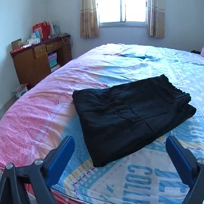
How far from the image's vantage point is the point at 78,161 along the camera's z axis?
217 millimetres

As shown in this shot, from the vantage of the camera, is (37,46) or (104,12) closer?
(37,46)

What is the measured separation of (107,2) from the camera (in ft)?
5.75

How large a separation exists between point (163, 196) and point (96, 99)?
26.2 centimetres

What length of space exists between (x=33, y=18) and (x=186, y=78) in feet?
8.75

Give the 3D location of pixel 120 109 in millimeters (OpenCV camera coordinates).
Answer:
(43, 17, 272)

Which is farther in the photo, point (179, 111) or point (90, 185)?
point (179, 111)

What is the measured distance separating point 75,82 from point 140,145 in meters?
0.34

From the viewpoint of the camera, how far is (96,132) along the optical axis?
8.60 inches

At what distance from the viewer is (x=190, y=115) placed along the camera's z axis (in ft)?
0.83

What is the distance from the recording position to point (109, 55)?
800mm

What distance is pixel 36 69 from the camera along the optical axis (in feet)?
4.91

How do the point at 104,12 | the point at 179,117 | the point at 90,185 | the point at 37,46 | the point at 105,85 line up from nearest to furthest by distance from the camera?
the point at 90,185
the point at 179,117
the point at 105,85
the point at 37,46
the point at 104,12

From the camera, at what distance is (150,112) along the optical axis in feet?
0.83

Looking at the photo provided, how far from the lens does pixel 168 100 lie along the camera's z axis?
0.921 ft

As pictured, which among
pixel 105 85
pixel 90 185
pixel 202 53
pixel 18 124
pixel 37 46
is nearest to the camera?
pixel 90 185

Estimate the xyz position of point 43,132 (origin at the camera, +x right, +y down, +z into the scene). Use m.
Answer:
(-0.151, 0.075, 0.271)

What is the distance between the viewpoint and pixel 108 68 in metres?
0.56

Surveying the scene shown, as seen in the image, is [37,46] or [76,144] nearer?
[76,144]

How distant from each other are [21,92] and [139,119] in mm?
1888

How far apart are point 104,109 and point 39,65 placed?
1.67 m

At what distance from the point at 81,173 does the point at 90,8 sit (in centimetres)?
244.3

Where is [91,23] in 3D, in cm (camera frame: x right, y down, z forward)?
(-24.8, -148.9, 190.2)
